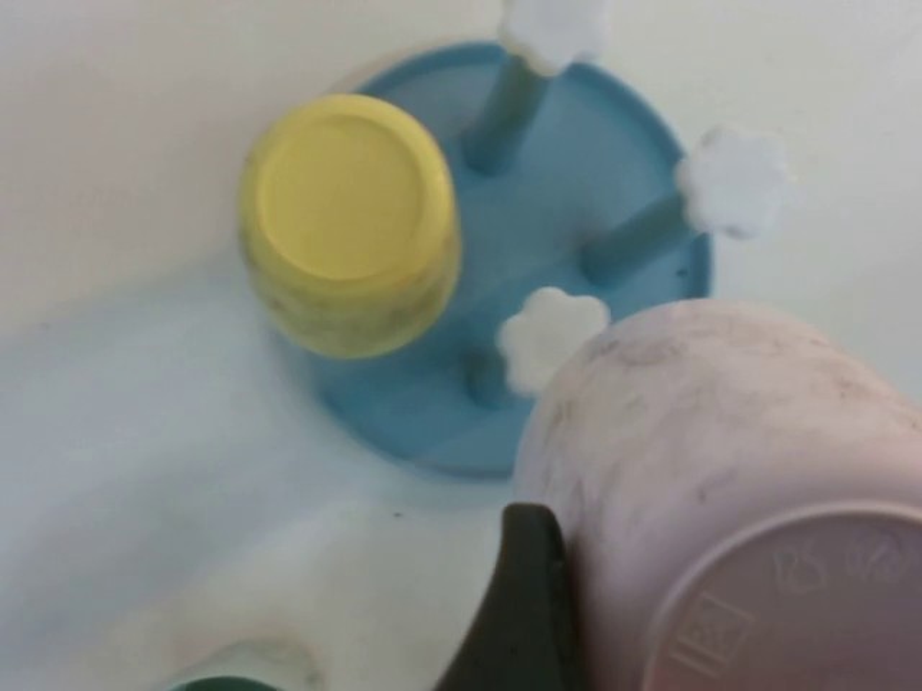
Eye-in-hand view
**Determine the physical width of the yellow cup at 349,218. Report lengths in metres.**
About 0.057 m

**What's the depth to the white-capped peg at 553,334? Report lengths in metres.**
About 0.230 m

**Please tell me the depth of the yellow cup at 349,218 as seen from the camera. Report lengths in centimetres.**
About 22.2 cm

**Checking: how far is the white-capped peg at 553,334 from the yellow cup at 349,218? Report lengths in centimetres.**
About 6.1 cm

